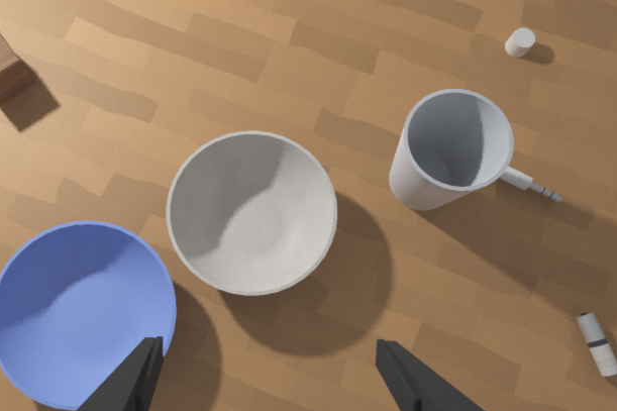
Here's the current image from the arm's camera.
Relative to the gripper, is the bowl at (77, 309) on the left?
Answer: Yep
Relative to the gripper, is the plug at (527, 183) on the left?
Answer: Nope
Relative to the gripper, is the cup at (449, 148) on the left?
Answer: Nope
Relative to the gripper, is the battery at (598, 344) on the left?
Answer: Nope
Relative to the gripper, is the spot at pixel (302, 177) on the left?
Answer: Nope
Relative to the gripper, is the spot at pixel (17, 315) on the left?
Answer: Yep
